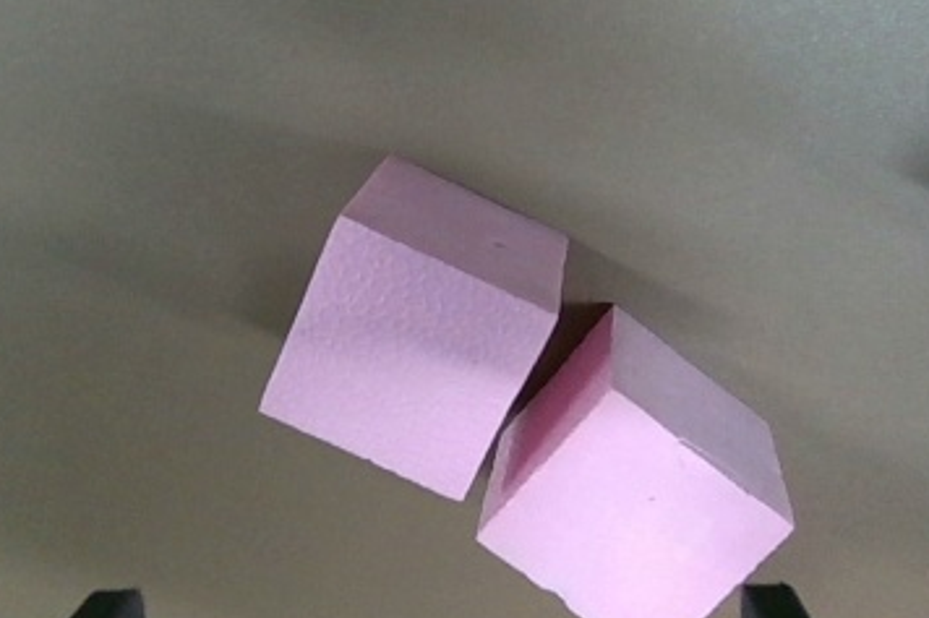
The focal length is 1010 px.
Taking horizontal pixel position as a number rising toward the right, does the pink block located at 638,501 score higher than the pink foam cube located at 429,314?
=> yes
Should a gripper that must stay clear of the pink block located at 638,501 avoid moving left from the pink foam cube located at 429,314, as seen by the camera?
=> no
